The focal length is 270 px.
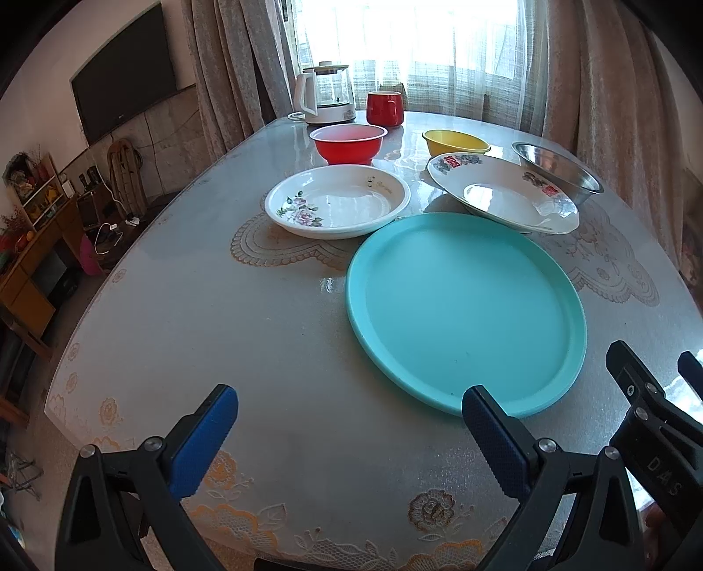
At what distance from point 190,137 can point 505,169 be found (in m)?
1.494

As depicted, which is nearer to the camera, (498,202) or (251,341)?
(251,341)

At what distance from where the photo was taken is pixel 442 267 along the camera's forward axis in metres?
0.216

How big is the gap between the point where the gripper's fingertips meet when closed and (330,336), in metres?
0.059

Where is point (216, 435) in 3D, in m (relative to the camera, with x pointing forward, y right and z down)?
(0.083, -0.049, 0.048)

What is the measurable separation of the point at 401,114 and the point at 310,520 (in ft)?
2.321

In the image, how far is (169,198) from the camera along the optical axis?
4.067 ft

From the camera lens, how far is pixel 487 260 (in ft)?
0.722

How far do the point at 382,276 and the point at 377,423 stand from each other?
4.45 inches

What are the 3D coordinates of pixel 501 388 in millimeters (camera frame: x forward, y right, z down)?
(148, 97, 52)

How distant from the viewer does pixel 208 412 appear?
8.1 centimetres

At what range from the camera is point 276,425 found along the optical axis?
14.8cm

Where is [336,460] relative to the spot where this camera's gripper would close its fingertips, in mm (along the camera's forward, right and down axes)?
(3, -7, 51)

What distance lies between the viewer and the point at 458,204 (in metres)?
0.290

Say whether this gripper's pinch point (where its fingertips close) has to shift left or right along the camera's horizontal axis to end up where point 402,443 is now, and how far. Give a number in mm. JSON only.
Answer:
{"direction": "right", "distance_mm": 30}

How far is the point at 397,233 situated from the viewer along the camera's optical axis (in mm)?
238

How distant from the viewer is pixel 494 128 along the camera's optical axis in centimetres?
59.7

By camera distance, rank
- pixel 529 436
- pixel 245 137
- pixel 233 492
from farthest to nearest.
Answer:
pixel 245 137, pixel 233 492, pixel 529 436

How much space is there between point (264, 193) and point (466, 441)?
36.1cm

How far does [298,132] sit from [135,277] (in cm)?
50.4

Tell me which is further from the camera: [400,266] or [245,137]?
[245,137]

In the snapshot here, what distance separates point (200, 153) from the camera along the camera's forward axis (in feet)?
3.693

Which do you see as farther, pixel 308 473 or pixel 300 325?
pixel 300 325

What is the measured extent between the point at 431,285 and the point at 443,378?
7.8cm

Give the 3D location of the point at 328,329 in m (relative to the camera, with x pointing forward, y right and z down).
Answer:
(0.190, -0.015, 0.016)

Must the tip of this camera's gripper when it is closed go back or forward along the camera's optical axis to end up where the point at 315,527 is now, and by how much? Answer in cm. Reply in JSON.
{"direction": "back", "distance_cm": 2.2}

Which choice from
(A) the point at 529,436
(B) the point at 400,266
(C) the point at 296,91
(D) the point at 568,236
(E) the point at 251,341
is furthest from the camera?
(C) the point at 296,91
